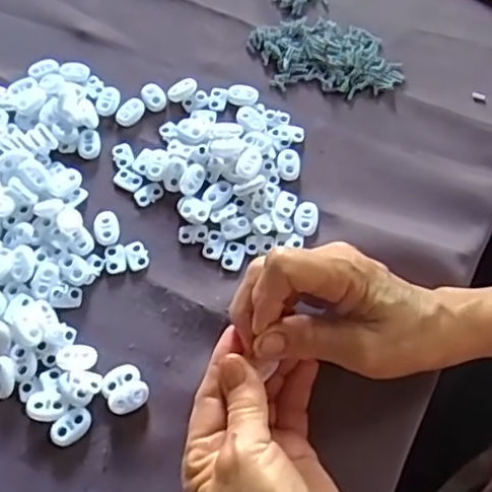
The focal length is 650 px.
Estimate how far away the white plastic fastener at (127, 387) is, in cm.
36.9
